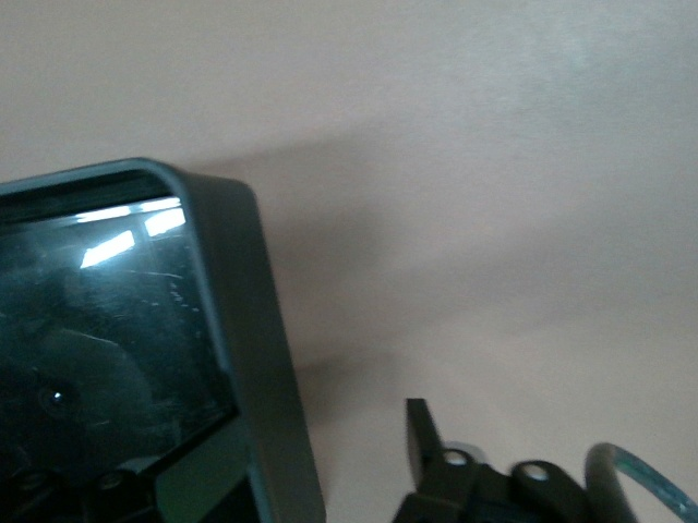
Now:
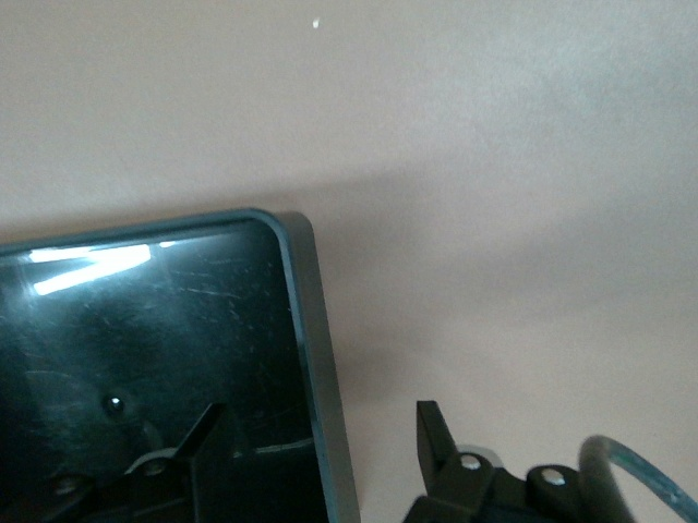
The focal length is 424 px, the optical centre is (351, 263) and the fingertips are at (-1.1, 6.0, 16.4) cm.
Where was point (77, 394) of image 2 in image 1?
[16, 389]
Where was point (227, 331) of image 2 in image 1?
[170, 315]
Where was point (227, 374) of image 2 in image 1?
[173, 362]
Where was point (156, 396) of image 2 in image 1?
[99, 388]
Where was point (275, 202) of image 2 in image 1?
[218, 169]
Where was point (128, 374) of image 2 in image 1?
[67, 365]
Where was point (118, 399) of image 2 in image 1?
[59, 393]
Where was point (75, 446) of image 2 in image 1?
[17, 446]
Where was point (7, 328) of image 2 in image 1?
out of view
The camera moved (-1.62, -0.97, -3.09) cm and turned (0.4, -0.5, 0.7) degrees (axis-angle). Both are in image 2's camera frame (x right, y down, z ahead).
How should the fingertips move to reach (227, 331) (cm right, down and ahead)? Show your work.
Match in image 1: (170, 315)
Lens distortion: small
Corrected for the turn = (170, 315) rotated by (-0.4, 0.5, -0.7) degrees = (175, 320)
Disparity in x = 175 - 227 = -52 px
Pixels from centre = 175 - 351 = -176 px
Depth = (focal length × move right - pixels from centre × move ahead) / disparity = (424 × (-1.62) - (-176) × (-3.09)) / (-52) = (-686.88 - 543.84) / (-52) = -1230.72 / (-52) = 23.7 cm
Right of the camera = (x - centre x) × depth / focal length = (227 - 351) × 23.7 / 424 = -6.9 cm
Down from the camera = (y - centre y) × depth / focal length = (331 - 263) × 23.7 / 424 = 3.8 cm
From the fingertips = (right, down, depth) - fingertips = (-6.9, 3.8, 23.7) - (-1.1, 6.0, 16.4) = (-5.8, -2.2, 7.3) cm
Between the fingers? no
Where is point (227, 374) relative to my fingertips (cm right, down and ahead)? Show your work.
Match in image 1: (173, 362)
Lens distortion: small
Corrected for the turn = (173, 362) rotated by (-0.4, 0.5, -0.7) degrees = (178, 367)
Disparity in x = 178 - 227 = -49 px
Pixels from centre = 178 - 351 = -173 px
Depth = (focal length × move right - pixels from centre × move ahead) / disparity = (424 × (-1.62) - (-173) × (-3.09)) / (-49) = (-686.88 - 534.57) / (-49) = -1221.45 / (-49) = 24.9 cm
Right of the camera = (x - centre x) × depth / focal length = (227 - 351) × 24.9 / 424 = -7.3 cm
Down from the camera = (y - centre y) × depth / focal length = (374 - 263) × 24.9 / 424 = 6.5 cm
From the fingertips = (right, down, depth) - fingertips = (-7.3, 6.5, 24.9) - (-1.1, 6.0, 16.4) = (-6.2, 0.5, 8.5) cm
Between the fingers? no
